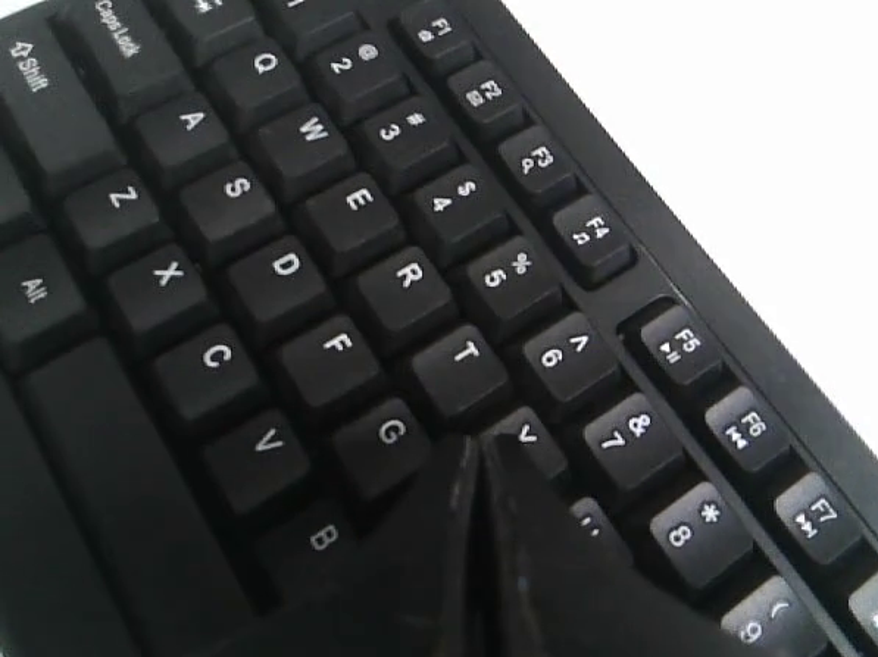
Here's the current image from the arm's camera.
required lateral move for the keyboard at pixel x=318, y=238: Left
the keyboard at pixel x=318, y=238 range from camera: 6 inches
